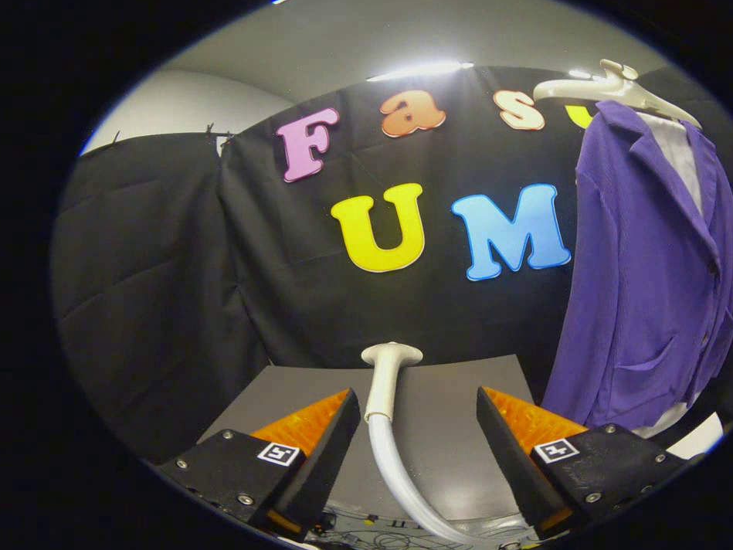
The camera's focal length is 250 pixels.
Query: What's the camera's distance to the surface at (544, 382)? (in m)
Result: 0.732 metres
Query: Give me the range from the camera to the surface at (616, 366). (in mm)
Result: 181 millimetres
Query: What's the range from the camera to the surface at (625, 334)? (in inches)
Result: 6.8 inches
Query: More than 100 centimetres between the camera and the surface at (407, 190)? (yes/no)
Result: No
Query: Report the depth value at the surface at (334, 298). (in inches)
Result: 36.3 inches
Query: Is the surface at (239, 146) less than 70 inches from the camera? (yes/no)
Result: Yes
